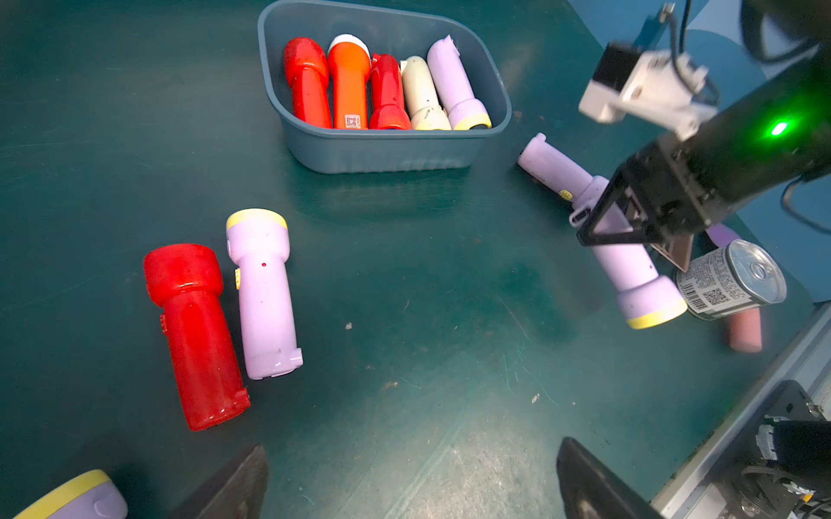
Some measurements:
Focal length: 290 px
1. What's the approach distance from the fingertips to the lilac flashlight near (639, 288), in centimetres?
Roughly 17.1 centimetres.
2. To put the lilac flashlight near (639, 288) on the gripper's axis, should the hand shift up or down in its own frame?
It's down in the gripper's frame.
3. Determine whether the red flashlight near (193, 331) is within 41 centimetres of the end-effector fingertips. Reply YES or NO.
YES
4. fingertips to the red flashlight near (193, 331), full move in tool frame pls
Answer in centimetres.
It's 14.3 centimetres to the left, 3.1 centimetres down and 9.1 centimetres forward.
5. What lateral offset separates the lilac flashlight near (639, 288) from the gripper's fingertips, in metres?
0.211 metres to the right, more or less.
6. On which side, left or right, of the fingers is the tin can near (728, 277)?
Going by the photo, right.
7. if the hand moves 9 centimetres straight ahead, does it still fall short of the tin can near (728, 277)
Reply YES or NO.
YES
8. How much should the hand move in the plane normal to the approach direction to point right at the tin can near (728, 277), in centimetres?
The sideways and vertical offset from the gripper's axis to the tin can near (728, 277) is 33.7 centimetres to the right and 5.7 centimetres down.
